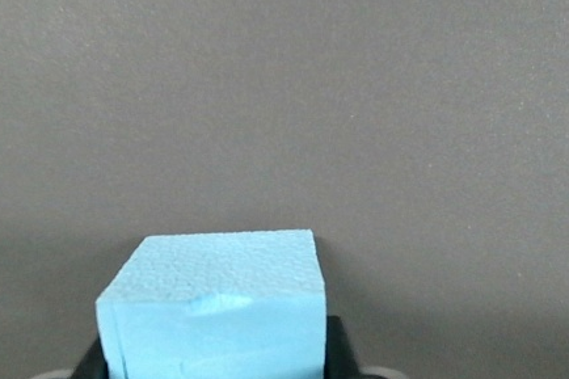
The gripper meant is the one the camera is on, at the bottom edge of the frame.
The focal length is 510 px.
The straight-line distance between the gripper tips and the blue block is 0.041 m.
